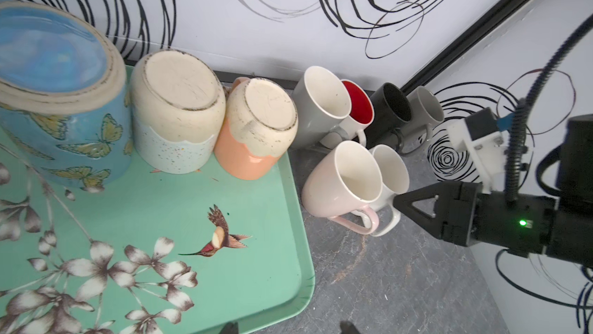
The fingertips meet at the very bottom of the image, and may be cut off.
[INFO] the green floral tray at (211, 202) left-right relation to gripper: Left
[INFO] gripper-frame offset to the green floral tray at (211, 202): Left by 9.8 centimeters; down by 5.0 centimeters; forward by 19.5 centimeters
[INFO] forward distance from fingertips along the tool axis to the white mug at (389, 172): 30.1 centimeters
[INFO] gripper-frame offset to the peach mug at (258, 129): Left by 3.3 centimeters; up by 3.4 centimeters; forward by 19.2 centimeters
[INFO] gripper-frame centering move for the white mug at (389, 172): Right by 16.4 centimeters; down by 5.5 centimeters
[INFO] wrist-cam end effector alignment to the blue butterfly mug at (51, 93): Left by 14.9 centimeters; up by 7.6 centimeters
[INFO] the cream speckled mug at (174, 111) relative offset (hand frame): Left by 10.2 centimeters; up by 5.7 centimeters; forward by 15.5 centimeters
